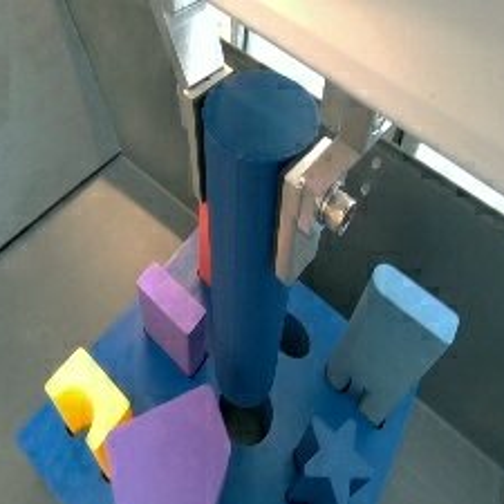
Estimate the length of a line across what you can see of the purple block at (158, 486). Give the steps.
Actual size ~ 4.9 cm
Edge pixels: (114, 501), (228, 465)
Size in pixels = sqrt((228 - 114)**2 + (501 - 465)**2) = 120 px
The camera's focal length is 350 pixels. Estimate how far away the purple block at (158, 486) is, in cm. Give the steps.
Distance from the camera = focal length * actual size / size in pixels = 350 * 4.9 / 120 = 14.3 cm
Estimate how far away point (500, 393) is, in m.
0.300
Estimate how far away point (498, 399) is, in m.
0.303
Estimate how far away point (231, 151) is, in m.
0.110
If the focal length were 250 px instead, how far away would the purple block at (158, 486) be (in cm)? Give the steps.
Distance from the camera = focal length * actual size / size in pixels = 250 * 4.9 / 120 = 10.2 cm
